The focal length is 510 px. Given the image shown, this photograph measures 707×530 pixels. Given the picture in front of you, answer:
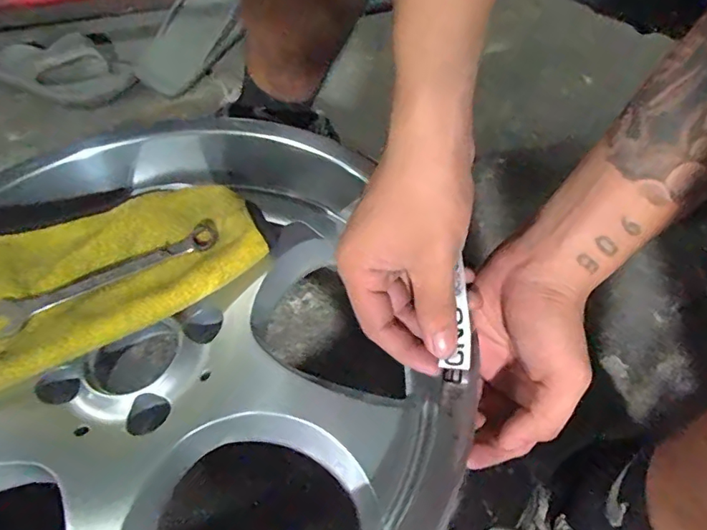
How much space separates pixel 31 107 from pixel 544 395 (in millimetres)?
902

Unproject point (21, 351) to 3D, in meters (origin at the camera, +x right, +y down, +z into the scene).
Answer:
(-0.213, 0.055, 0.335)

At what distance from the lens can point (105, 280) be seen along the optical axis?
0.367 metres

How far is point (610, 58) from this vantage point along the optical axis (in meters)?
0.773

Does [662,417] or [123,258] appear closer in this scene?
[123,258]

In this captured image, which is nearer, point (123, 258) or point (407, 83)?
point (407, 83)

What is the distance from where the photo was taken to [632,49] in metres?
0.759

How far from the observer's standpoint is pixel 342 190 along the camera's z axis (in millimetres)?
545

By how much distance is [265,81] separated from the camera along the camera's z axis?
1.813ft

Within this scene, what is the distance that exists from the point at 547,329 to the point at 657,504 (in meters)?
0.110

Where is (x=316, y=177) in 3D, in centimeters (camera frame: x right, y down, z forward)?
(-3.9, -9.2, 53.7)

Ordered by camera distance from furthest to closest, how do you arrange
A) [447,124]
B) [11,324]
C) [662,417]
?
[662,417]
[11,324]
[447,124]

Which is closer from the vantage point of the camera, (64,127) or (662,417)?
(662,417)

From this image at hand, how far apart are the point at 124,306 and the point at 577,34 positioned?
2.528 feet

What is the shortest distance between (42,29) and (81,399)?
87.9cm

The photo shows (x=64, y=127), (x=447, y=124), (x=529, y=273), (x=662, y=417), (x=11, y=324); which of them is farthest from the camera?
(x=64, y=127)

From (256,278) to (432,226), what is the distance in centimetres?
15.2

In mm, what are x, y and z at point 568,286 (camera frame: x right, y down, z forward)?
(122, 12, 282)

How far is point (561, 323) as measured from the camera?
27.8 cm

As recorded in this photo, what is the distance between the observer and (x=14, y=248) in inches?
15.03

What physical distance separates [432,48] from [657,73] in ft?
0.407

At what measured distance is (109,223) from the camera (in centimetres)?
39.7

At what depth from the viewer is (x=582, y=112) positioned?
0.795 m
